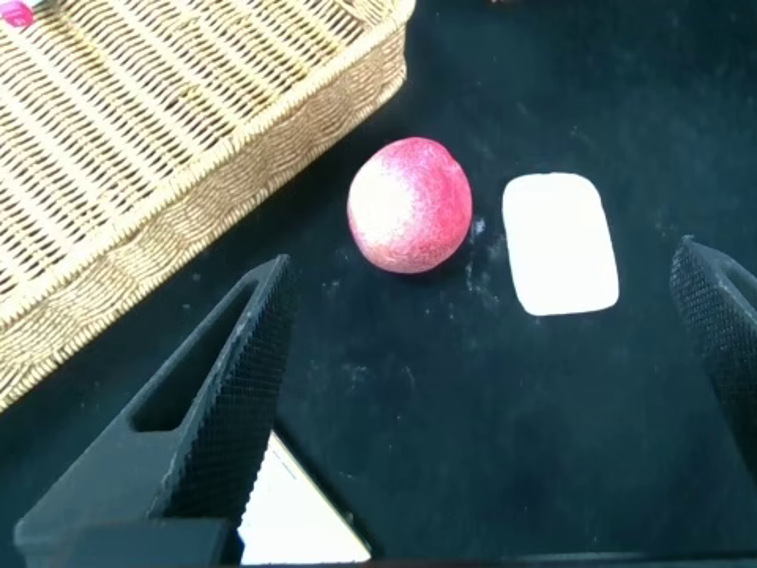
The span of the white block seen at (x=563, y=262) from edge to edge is 2.6 inches.
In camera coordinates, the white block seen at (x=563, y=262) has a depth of 12.0 inches.
